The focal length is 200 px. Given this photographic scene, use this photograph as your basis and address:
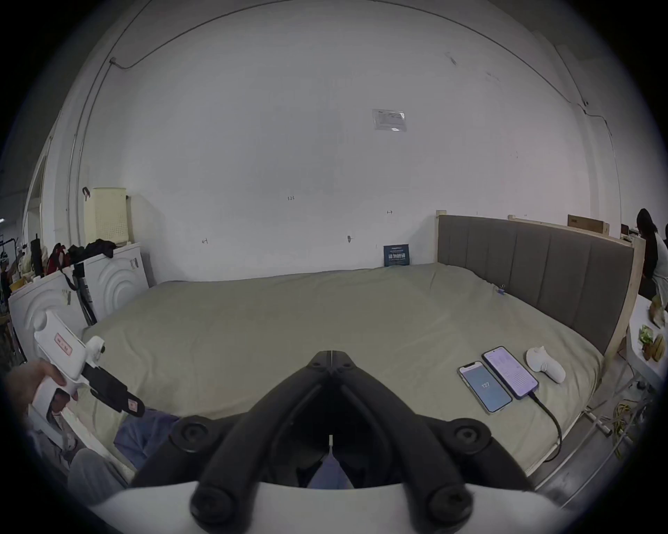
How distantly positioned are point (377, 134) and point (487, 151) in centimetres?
97.5

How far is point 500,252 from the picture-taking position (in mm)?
624

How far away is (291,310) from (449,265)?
2.926 feet

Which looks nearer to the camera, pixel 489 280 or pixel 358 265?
pixel 489 280

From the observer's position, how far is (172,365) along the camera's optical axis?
0.377 metres

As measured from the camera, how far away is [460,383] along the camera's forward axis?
319 mm

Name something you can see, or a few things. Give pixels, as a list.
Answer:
- shirt (145, 430)
- grey headboard (535, 268)

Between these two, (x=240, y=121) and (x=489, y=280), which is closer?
(x=489, y=280)

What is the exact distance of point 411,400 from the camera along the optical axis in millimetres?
311

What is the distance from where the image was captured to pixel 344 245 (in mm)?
1231

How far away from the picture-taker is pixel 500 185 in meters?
1.168

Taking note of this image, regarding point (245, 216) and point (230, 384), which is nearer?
point (230, 384)

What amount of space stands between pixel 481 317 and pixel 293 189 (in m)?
1.138

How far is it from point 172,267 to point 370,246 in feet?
4.858

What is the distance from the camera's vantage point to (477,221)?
764 mm

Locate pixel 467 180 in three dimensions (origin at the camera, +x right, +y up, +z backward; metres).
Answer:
(0.983, 0.639, -1.157)

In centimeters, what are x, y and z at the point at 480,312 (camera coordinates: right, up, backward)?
(47.9, -14.8, -51.9)

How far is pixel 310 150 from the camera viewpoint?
3.516 ft
